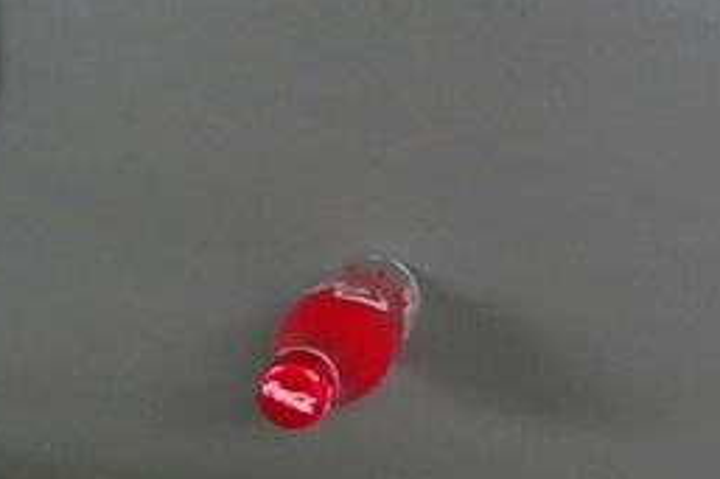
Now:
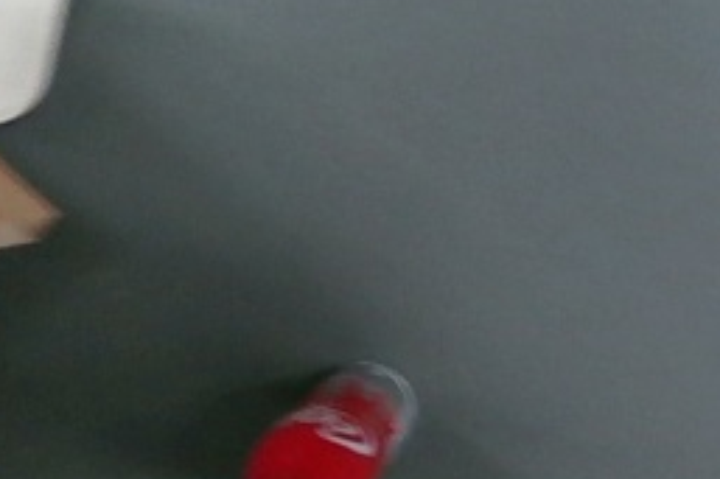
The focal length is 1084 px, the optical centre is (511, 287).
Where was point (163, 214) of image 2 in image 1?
[125, 165]
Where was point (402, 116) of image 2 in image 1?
[328, 3]
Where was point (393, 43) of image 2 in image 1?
out of view
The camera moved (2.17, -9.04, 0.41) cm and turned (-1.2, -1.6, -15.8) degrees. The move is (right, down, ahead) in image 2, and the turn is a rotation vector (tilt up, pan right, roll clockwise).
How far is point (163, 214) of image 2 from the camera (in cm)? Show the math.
Match in image 1: (125, 165)
Lens distortion: small
Corrected for the turn = (125, 165) rotated by (1.2, 1.6, 15.8) degrees = (208, 47)
Shift in y = 47 - 214 = -167 px
Pixels from centre = 47 - 287 = -240 px
Depth = (focal length · move down - pixels from centre · move ahead) / shift = (1084 · (-9.04) - (-240) · 0.41) / (-167) = (-9799.36 - (-98.4)) / (-167) = -9700.96 / (-167) = 58.1 cm
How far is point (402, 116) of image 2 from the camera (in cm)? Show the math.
Match in image 1: (328, 3)
Lens distortion: small
Corrected for the turn = (328, 3) rotated by (1.2, 1.6, 15.8) degrees = (445, -55)
Shift in y = -55 - 116 = -171 px
Pixels from centre = -55 - 287 = -342 px
Depth = (focal length · move down - pixels from centre · move ahead) / shift = (1084 · (-9.04) - (-342) · 0.41) / (-171) = (-9799.36 - (-140.22)) / (-171) = -9659.14 / (-171) = 56.5 cm
